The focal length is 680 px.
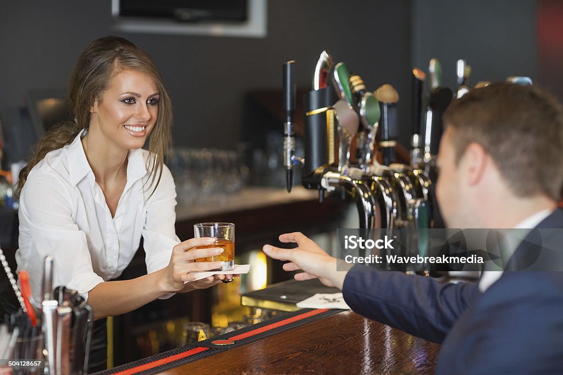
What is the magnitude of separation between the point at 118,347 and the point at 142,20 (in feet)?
6.14

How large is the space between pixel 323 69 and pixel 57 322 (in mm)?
1205

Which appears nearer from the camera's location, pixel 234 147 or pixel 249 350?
pixel 249 350

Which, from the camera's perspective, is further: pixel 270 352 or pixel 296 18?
pixel 296 18

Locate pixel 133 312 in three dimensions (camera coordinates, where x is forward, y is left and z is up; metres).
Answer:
(3.13, 0.68, -0.58)

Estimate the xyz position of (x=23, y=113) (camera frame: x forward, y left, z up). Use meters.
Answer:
(2.88, 1.10, 0.32)

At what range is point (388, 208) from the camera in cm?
199

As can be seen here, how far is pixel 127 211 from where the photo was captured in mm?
2029

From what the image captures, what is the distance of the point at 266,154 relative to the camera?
4430mm

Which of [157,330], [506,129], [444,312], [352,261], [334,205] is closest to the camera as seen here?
[506,129]

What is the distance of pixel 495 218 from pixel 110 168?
124cm

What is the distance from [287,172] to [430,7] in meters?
4.44

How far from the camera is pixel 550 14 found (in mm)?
5406

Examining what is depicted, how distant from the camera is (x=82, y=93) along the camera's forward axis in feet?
6.26

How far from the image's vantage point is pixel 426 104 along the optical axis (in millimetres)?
2578

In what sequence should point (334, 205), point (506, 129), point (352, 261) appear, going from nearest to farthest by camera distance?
point (506, 129) → point (352, 261) → point (334, 205)

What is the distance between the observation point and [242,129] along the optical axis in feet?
14.6

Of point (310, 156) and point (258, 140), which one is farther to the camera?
point (258, 140)

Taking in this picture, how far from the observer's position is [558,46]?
5426 mm

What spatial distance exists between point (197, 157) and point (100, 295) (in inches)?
82.8

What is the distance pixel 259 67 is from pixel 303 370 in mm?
3384

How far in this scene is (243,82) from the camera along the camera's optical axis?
4.44 metres

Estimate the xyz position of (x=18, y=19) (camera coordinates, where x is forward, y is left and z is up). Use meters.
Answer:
(3.20, 1.24, 0.80)
